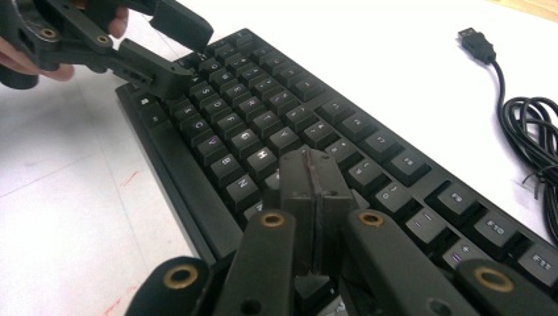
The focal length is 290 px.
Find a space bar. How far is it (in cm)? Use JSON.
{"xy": [217, 227], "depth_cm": 14.2}
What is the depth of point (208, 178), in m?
0.166
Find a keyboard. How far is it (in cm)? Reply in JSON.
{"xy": [257, 111], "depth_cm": 18.9}
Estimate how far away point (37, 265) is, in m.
0.156
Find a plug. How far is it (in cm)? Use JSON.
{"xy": [475, 44], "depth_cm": 23.8}
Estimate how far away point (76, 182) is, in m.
0.190
